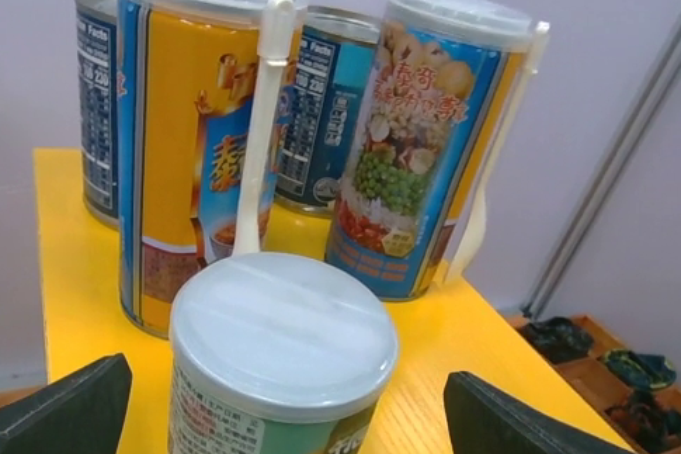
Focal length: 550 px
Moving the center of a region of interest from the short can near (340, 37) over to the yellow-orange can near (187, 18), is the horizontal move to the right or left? Left.
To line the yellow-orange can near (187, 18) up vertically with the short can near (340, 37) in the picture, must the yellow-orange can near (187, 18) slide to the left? No.
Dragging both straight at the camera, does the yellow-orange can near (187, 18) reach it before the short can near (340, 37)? Yes.
